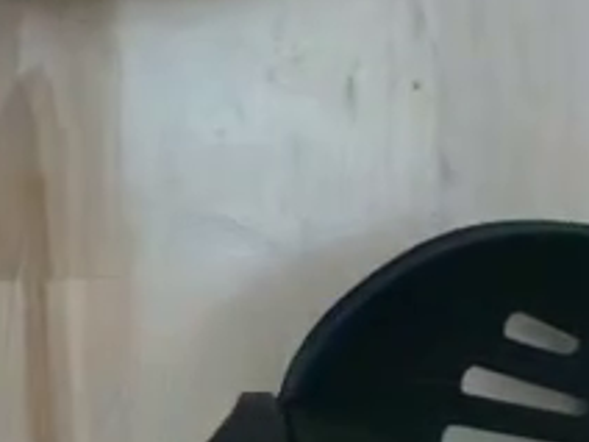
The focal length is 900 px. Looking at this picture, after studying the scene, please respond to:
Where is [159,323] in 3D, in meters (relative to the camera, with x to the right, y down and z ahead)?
(-0.022, 0.017, 0.145)

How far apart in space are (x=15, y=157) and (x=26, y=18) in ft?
0.073

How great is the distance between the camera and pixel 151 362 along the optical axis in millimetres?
145

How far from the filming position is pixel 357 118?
0.152 metres

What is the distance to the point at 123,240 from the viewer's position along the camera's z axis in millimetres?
144

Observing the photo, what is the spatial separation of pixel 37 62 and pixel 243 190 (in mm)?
39

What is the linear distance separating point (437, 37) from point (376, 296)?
0.155 feet

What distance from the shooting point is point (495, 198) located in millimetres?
157

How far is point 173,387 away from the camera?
0.145 meters

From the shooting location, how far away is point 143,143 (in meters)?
0.145

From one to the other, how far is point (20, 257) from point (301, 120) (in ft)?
0.167

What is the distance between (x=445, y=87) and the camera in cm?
15.6

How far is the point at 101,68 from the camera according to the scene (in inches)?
5.66

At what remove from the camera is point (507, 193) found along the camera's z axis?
158 millimetres

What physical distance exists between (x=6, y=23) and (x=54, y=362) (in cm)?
5.5

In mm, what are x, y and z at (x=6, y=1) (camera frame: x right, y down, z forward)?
(-46, -35, 141)

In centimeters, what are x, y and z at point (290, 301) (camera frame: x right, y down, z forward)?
(-0.1, 1.3, 15.0)
